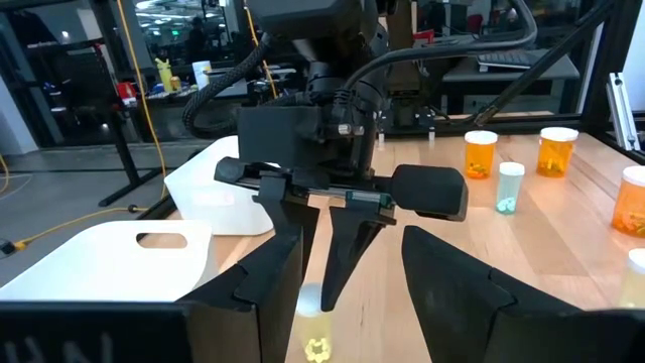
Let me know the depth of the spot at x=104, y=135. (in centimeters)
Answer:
369.4cm.
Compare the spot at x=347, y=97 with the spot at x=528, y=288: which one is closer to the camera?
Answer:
The spot at x=528, y=288.
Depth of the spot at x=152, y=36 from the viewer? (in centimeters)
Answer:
291.7cm.
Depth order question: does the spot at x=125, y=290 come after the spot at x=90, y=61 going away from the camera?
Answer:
Nope.
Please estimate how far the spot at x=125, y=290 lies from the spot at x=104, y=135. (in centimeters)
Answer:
412.4cm.
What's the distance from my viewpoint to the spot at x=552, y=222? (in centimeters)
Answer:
39.7cm.
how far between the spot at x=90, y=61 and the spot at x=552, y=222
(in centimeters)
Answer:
262.6cm.
